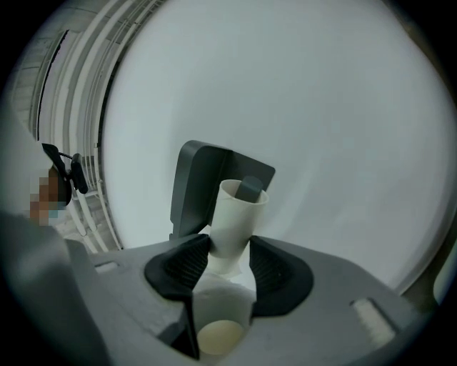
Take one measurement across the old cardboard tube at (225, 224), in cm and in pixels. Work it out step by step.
True span ≈ 3.7 cm
Edge pixels: (212, 218), (250, 236)
Span in the image = √((250 - 212)² + (236 - 218)²) = 42 px
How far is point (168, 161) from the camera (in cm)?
26.7
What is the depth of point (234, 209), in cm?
7.8
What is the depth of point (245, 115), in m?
0.173
